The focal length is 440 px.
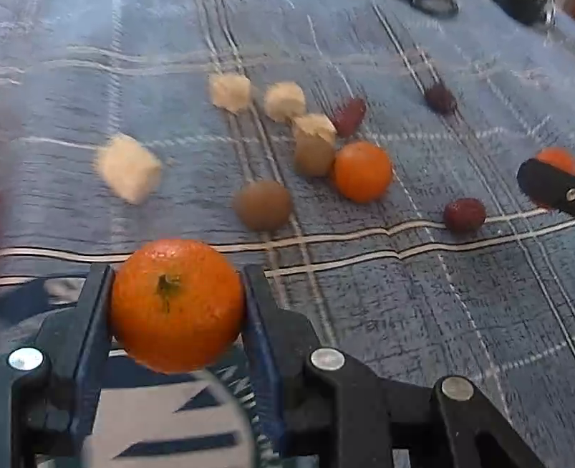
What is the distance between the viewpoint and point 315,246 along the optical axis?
211 mm

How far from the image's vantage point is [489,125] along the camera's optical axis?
303 millimetres

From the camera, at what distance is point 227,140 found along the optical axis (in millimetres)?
239

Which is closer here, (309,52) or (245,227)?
(245,227)

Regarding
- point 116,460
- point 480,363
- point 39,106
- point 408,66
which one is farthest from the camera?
point 408,66

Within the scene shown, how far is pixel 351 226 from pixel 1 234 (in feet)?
0.552

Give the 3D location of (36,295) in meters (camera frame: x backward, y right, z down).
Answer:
(-0.158, -0.100, 0.028)

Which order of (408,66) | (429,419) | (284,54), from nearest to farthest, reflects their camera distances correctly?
(429,419), (284,54), (408,66)

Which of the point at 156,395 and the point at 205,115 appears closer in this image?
the point at 156,395

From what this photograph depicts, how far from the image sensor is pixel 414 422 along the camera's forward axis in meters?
0.076

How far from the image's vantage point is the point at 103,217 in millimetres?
193

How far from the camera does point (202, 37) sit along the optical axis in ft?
0.963

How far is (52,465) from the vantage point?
0.125m

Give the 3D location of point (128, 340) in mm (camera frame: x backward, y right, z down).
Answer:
(-99, -36, 26)

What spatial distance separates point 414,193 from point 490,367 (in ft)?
0.346

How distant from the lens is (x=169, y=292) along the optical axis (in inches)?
3.78

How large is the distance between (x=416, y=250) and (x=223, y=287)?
14.3 centimetres

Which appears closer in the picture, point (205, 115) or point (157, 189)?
point (157, 189)

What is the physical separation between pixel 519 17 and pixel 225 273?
1.760 feet

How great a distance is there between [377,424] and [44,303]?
142 millimetres

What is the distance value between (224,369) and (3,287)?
96mm

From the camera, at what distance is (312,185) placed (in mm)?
234

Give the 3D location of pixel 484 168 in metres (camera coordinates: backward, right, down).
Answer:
(-0.274, 0.134, -0.038)
